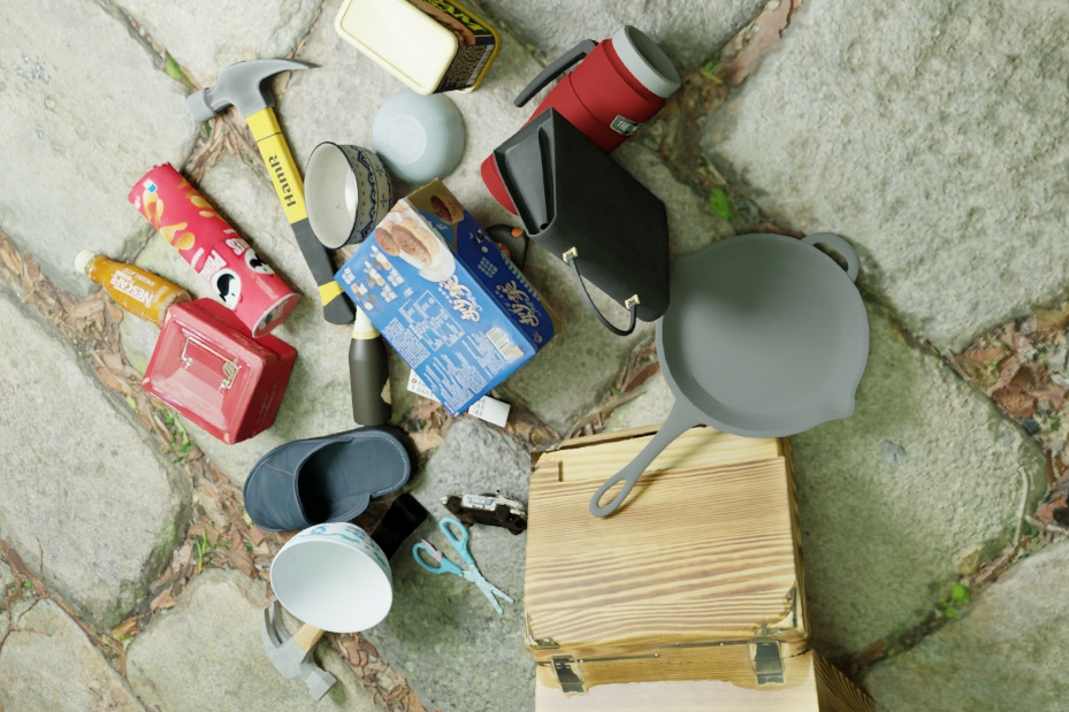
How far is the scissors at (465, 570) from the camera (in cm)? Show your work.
Edge pixels: (420, 540), (503, 614)
True size across the line of sight ≈ 13.1 cm
Size in pixels = √((503 - 420)² + (614 - 540)²) = 111 px
Focal length ≈ 1060 px
Distance = focal length × true size / size in pixels = 1060 × 13.1 / 111 = 125.1 cm
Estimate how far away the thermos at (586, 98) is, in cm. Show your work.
Edge pixels: (484, 185), (659, 45)
True size across the line of sight ≈ 21.8 cm
Size in pixels = √((659 - 484)² + (185 - 45)²) = 224 px
Distance = focal length × true size / size in pixels = 1060 × 21.8 / 224 = 103.2 cm
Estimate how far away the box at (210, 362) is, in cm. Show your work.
Edge pixels: (158, 336), (280, 407)
True size across the line of sight ≈ 17.2 cm
Size in pixels = √((280 - 158)² + (407 - 336)²) = 141 px
Distance = focal length × true size / size in pixels = 1060 × 17.2 / 141 = 129.3 cm
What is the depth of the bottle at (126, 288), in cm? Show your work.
Edge pixels: (83, 249), (187, 301)
True size across the line of sight ≈ 14.8 cm
Size in pixels = √((187 - 83)² + (301 - 249)²) = 116 px
Distance = focal length × true size / size in pixels = 1060 × 14.8 / 116 = 135.2 cm
